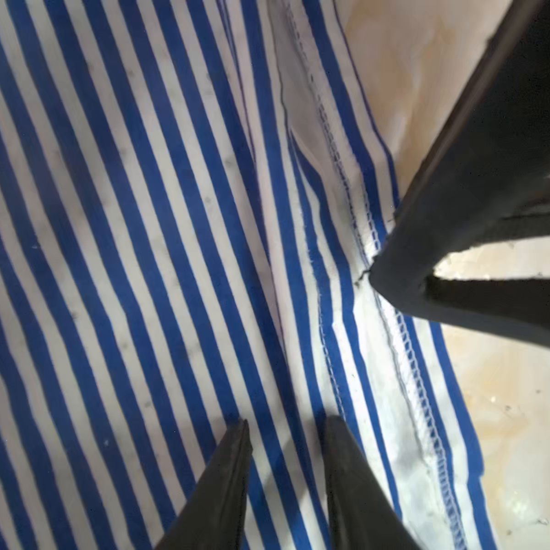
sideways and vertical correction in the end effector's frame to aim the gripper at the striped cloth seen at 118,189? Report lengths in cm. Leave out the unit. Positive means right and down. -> [-4.8, -6.6]
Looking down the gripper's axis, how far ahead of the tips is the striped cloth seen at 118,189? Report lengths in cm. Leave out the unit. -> 2.9
